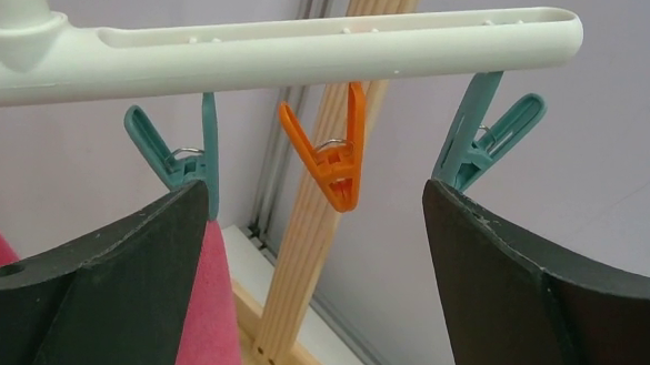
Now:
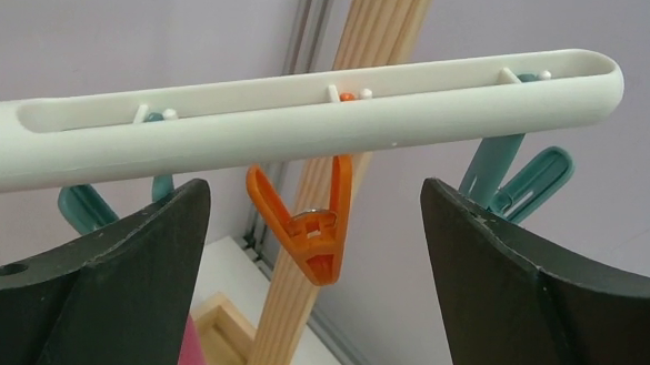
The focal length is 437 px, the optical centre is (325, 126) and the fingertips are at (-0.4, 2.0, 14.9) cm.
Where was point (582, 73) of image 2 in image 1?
[549, 20]
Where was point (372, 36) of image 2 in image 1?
[375, 8]
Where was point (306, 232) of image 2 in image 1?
[328, 162]
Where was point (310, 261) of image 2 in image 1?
[332, 186]
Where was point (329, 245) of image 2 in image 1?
[348, 169]
